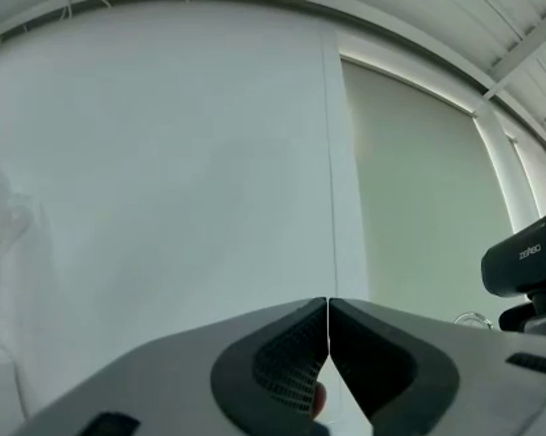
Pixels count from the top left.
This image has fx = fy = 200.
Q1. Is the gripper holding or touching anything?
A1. It doesn't clearly seem to be holding anything, though a small reddish thing is partly visible behind the fingertips.

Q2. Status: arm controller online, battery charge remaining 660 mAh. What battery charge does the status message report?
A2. The status message reports 660 mAh of charge remaining.

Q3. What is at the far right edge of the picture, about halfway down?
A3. A black camera-like device

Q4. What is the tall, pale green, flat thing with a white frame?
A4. A window or glass panel

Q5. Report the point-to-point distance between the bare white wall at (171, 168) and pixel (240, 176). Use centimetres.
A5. 20.4

